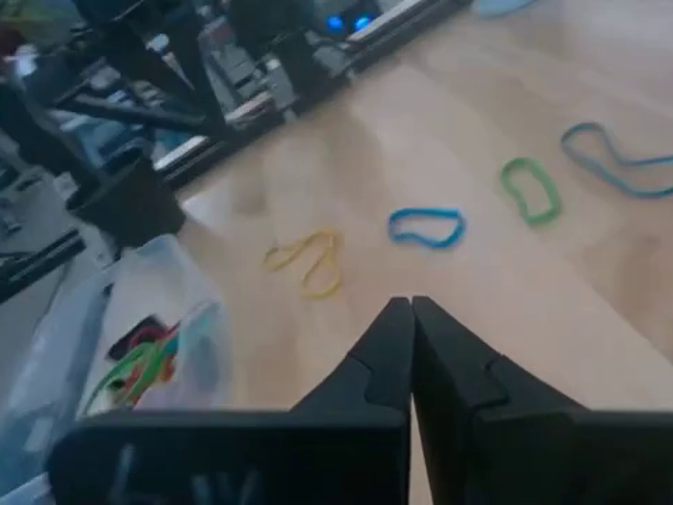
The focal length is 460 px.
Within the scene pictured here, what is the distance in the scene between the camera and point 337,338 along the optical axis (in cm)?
33.3

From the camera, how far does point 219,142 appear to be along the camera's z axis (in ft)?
2.359

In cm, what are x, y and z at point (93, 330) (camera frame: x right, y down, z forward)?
(-27.3, 8.8, 52.8)

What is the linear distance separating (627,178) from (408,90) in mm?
329

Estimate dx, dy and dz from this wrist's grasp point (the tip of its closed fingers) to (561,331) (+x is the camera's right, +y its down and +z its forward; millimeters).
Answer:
(109, 26, 139)

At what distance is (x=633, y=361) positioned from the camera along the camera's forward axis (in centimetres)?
21.7

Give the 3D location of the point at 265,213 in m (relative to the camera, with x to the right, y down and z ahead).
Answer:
(-0.080, -0.044, 0.525)

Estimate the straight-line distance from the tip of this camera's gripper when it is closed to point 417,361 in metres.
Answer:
0.019

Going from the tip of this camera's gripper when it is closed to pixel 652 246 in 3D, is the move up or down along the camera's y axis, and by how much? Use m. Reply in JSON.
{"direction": "up", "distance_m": 0.022}

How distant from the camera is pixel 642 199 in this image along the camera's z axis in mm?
278

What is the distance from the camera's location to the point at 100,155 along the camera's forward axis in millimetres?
633

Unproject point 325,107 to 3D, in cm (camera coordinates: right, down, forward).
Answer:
(-1.5, -21.1, 66.3)

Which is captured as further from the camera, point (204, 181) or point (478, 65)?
point (204, 181)

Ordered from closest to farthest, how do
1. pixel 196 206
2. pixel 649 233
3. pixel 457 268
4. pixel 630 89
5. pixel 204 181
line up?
pixel 649 233, pixel 457 268, pixel 630 89, pixel 196 206, pixel 204 181

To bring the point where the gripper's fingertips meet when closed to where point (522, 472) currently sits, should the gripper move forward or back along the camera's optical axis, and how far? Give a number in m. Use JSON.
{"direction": "back", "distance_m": 0.059}

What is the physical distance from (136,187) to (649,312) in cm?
53.2

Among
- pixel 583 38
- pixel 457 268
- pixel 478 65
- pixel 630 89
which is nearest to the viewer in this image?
pixel 457 268

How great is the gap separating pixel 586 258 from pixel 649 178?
77 mm

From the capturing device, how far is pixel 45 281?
0.748 m

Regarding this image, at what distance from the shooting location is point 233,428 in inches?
1.36

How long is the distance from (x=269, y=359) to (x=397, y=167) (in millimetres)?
225

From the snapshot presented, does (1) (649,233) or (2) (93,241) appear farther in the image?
(2) (93,241)

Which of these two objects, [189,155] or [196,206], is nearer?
[196,206]

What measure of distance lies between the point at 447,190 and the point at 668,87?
0.614 ft

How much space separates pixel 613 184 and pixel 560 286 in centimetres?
9.2

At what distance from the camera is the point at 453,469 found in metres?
0.073

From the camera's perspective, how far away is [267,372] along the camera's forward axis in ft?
1.132
